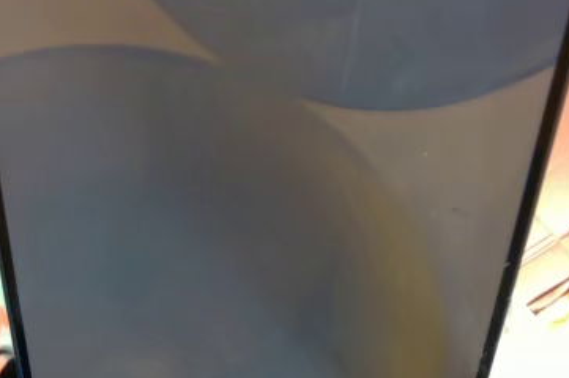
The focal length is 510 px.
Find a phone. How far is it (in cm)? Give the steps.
Position in the image: (265, 144)
Edge pixels: (2, 264), (517, 264)
Apparent span = 517 - 2 = 515 px
Real span ≈ 7.4 cm
Depth = focal length × real span / apparent span = 510 × 7.4 / 515 = 7.3 cm
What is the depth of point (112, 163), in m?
0.068
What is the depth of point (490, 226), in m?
0.070
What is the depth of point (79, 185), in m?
0.070
